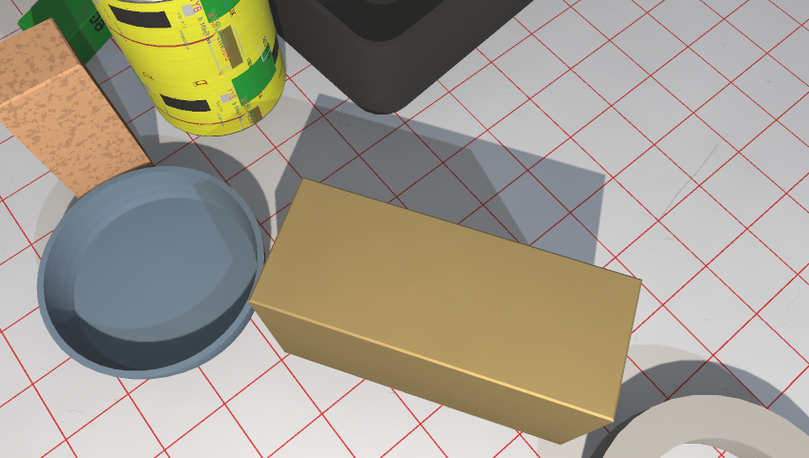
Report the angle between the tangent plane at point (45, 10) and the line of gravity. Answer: 90 degrees
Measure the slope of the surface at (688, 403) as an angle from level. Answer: 0 degrees
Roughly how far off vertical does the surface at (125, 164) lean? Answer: 0 degrees
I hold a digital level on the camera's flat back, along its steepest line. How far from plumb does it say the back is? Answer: 67 degrees
